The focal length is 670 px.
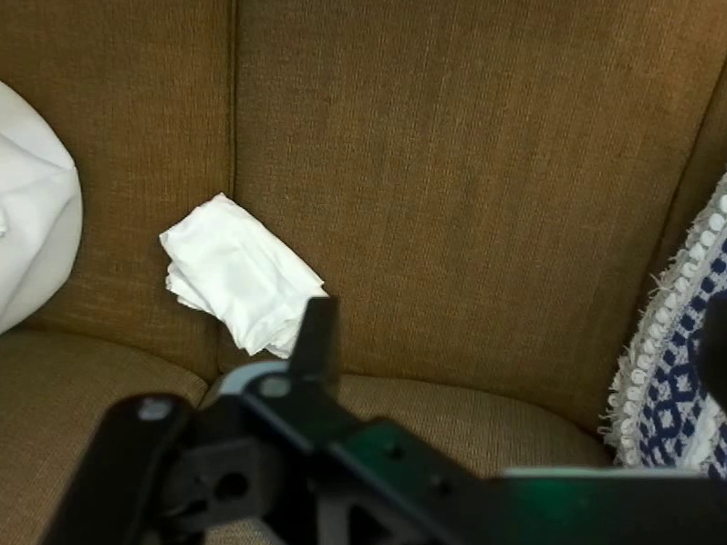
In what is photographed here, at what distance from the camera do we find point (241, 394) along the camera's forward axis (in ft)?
0.379

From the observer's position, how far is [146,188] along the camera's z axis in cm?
86.1

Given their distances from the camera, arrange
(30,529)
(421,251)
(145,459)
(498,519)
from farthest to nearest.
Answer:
(421,251)
(30,529)
(145,459)
(498,519)

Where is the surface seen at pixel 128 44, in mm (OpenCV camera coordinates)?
(-282, -275, 809)

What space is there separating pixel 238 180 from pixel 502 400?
44.3 cm

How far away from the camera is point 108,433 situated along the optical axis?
0.342 feet

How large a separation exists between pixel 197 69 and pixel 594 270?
53.5 centimetres

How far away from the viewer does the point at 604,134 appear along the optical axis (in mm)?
736

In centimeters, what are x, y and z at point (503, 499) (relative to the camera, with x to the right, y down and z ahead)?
(1.7, 2.7, 8.0)

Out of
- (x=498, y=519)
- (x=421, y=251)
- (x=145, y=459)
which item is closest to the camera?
(x=498, y=519)

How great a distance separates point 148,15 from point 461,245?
461 mm

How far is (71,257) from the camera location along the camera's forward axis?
90.1cm

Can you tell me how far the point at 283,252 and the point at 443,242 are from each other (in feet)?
0.659

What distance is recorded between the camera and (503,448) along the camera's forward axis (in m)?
0.792

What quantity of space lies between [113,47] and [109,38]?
1.1cm

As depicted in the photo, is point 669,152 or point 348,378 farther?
point 348,378

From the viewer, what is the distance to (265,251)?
0.843m

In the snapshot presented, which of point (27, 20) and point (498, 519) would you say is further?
point (27, 20)

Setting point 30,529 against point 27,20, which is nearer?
point 30,529

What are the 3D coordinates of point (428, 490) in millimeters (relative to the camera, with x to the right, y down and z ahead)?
(8, 28, 85)

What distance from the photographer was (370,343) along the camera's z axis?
0.872 meters

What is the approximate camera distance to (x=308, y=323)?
0.143 meters

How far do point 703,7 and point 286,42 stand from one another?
453 mm
